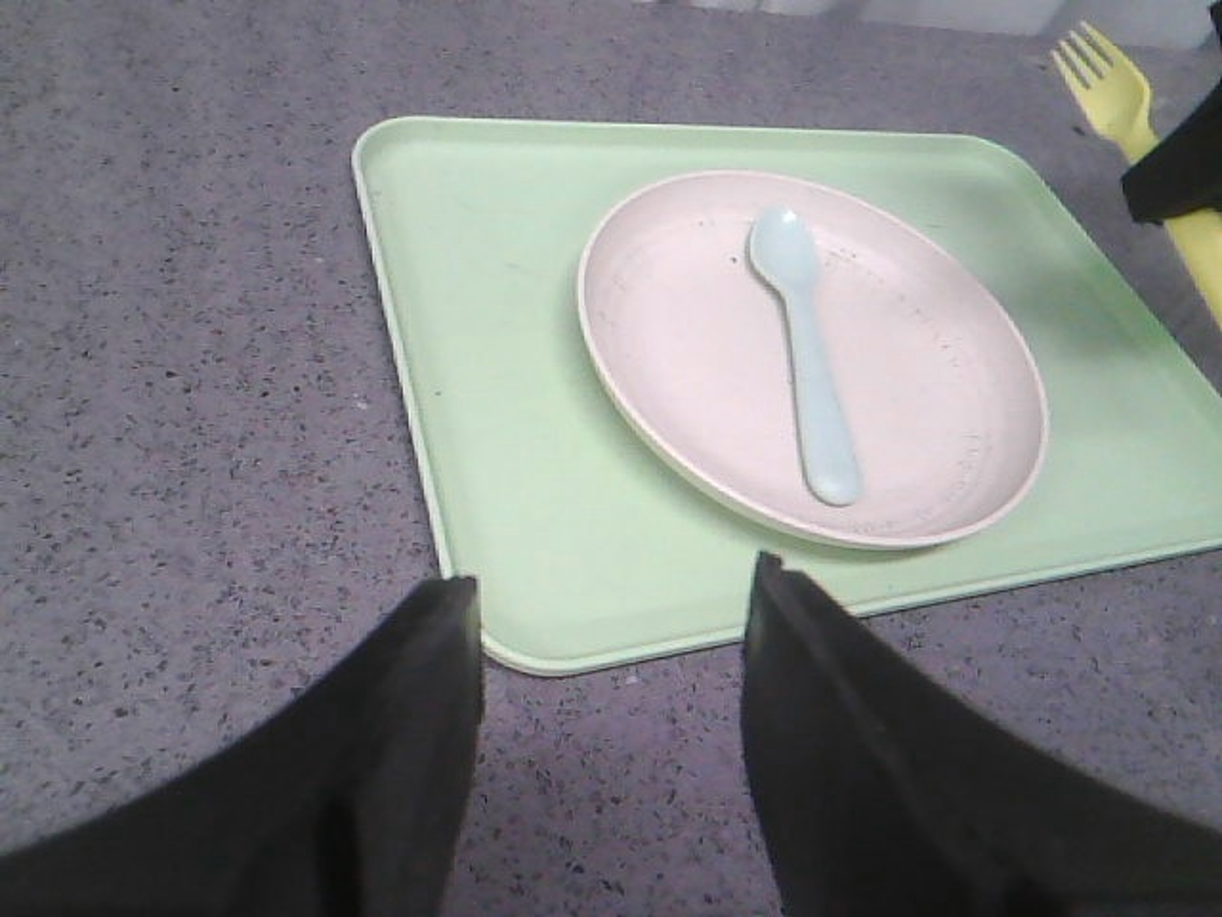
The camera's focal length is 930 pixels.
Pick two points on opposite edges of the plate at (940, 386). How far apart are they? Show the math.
Actual size ≈ 19.5 cm
Edges: (587, 249), (1036, 473)
Size in pixels = √((1036 − 587)² + (473 − 249)²) = 502 px
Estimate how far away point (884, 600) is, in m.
0.33
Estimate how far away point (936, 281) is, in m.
0.43
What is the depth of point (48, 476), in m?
0.29
